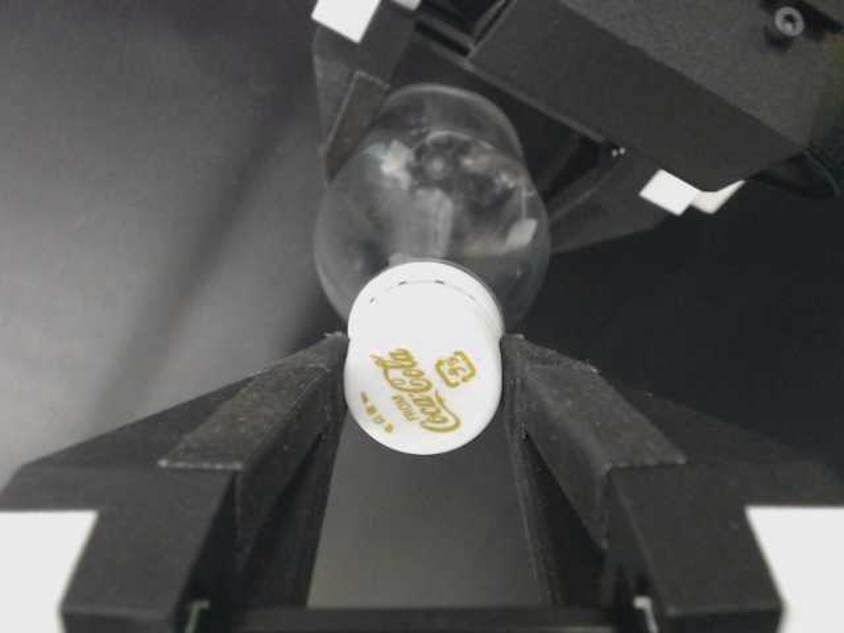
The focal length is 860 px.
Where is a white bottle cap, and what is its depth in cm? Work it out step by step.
Position in the image: (426, 323)
Edge pixels: (419, 454), (427, 262)
Apparent size = sqrt((427 - 419)^2 + (454 - 262)^2) = 192 px
True size: about 3.8 cm
Distance = focal length * true size / apparent size = 860 * 3.8 / 192 = 17.0 cm
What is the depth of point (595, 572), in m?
0.114
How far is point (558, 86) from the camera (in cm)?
16.5
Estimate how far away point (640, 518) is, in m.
0.082
